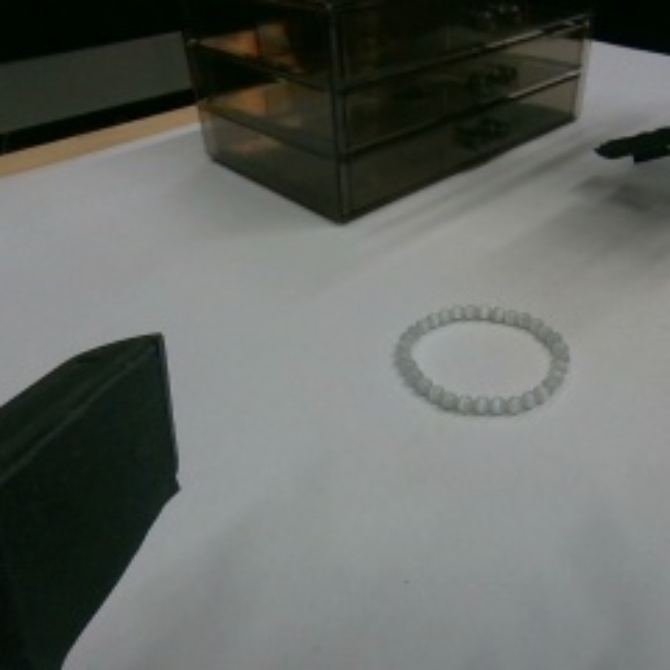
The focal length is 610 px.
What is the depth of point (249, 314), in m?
0.262
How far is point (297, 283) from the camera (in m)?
0.280
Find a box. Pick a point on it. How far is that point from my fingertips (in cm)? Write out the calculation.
Where the fingertips would meet: at (464, 375), depth ≈ 11.4 cm
Box: at (361, 96), depth ≈ 29.5 cm
Ahead = object depth - fingertip depth = 29.5 - 11.4 = 18.1 cm
Right of the fingertips ≈ -3.5 cm
Down from the fingertips ≈ -12.4 cm
Straight-line distance = √(ahead² + right² + down²) = √(18.1² + (-3.5)² + (-12.4)²) = 22.2 cm
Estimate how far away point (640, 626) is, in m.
0.155
